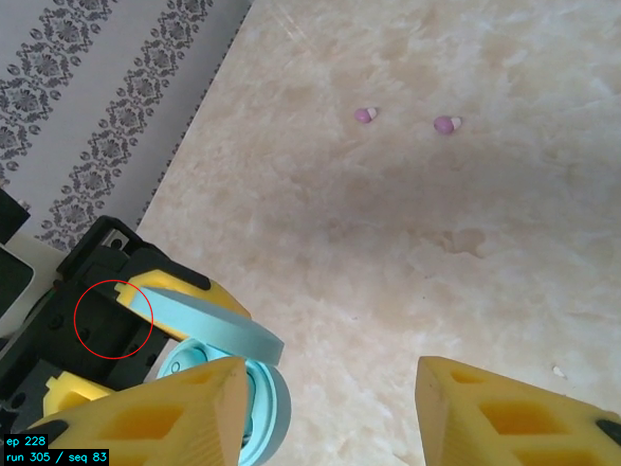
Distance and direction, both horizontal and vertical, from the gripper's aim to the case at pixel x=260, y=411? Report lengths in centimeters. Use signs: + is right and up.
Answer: -2.3, -4.5
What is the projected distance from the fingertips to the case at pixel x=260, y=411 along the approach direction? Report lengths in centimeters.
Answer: 2.8
